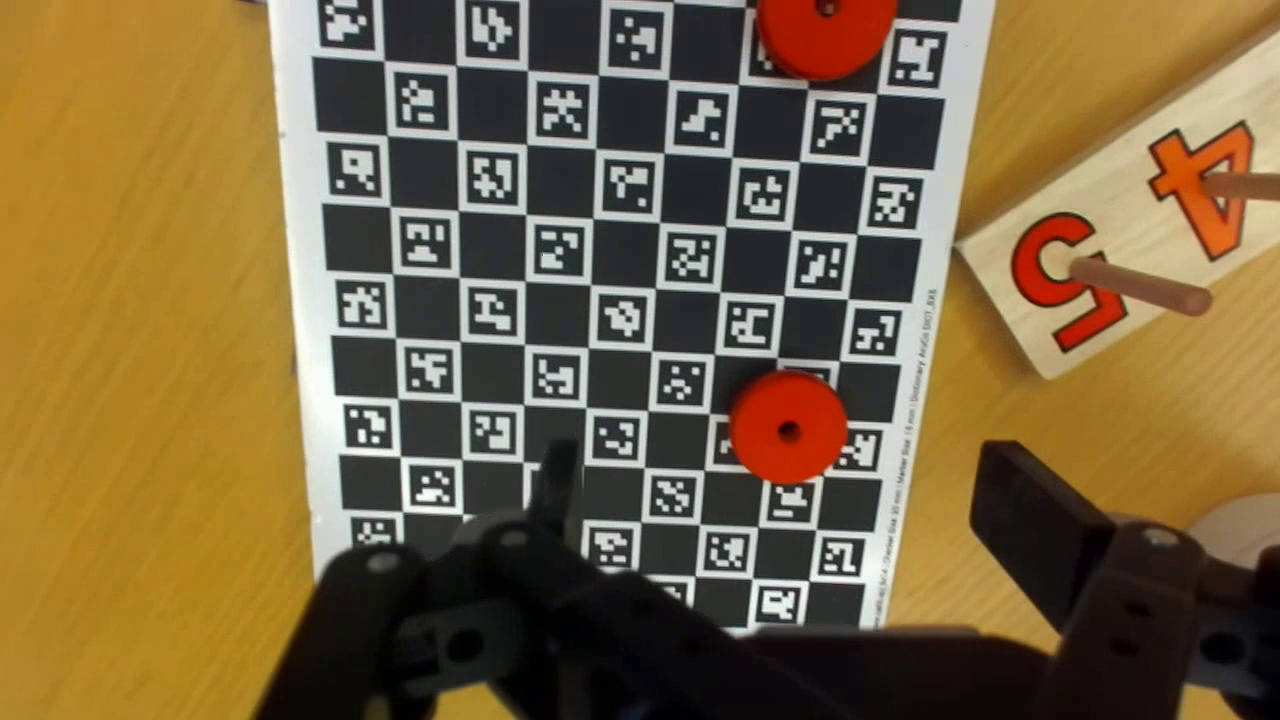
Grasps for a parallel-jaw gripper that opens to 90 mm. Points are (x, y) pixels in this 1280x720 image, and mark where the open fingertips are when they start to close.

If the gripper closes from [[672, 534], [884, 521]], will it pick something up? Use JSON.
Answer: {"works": false, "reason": "misses"}

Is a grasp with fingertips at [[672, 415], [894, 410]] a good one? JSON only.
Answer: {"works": true}

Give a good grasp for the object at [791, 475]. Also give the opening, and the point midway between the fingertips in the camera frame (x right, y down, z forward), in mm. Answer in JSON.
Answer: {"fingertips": [[704, 462], [866, 376]], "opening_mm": 58, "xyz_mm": [46, 18, 236]}

